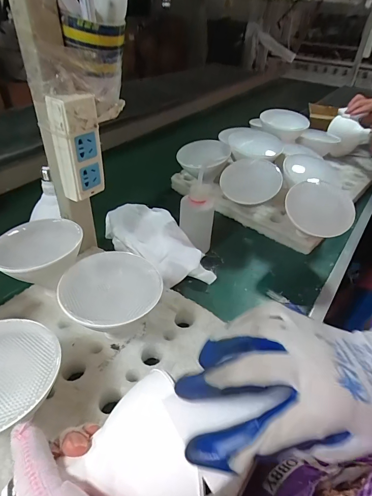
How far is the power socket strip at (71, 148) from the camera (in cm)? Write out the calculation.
Edge pixels: (69, 95), (85, 199)
Real size: about 13.8 cm
Size in pixels = sqrt((85 - 69)^2 + (199 - 95)^2) = 105 px
Focal length: about 310 px
Distance = focal length * real size / size in pixels = 310 * 13.8 / 105 = 40.7 cm
